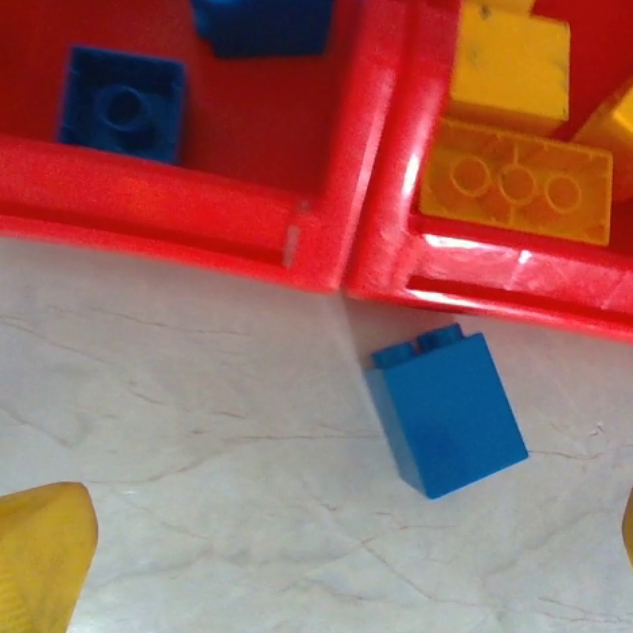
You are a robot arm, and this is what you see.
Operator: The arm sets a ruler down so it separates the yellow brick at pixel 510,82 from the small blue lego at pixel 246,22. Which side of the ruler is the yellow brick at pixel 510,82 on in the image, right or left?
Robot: right
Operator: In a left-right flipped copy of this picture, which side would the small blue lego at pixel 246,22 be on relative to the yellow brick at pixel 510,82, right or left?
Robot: right
